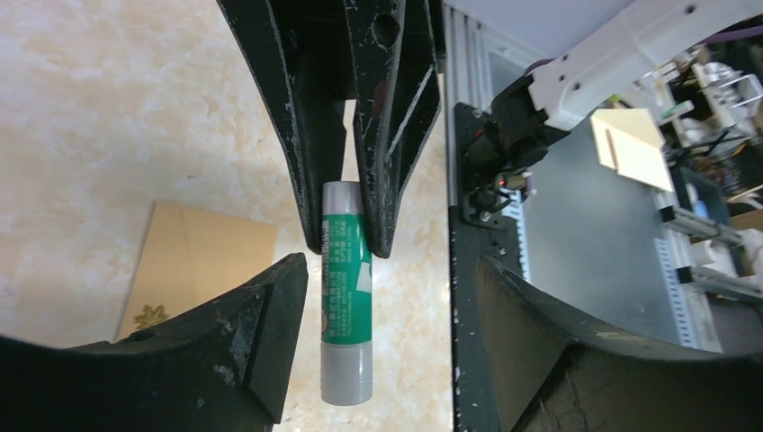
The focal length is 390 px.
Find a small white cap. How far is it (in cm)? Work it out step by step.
Location: (345, 360)
Opposite edges: (346, 346), (346, 405)
Span in the image = 405 - 346 = 59 px
Real span: about 2.1 cm
Depth = focal length * real span / span in the image = 390 * 2.1 / 59 = 13.9 cm
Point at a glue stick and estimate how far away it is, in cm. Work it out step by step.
Location: (345, 323)
Opposite edges: (346, 182), (346, 405)
Span in the image = 405 - 182 = 223 px
Real span: about 8.0 cm
Depth = focal length * real span / span in the image = 390 * 8.0 / 223 = 14.0 cm
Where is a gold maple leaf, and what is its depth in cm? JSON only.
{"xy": [149, 310], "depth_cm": 31.7}
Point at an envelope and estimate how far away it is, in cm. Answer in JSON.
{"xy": [208, 247], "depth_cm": 35.7}
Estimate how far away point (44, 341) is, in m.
0.282
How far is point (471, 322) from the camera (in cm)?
46.6
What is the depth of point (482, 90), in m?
0.640
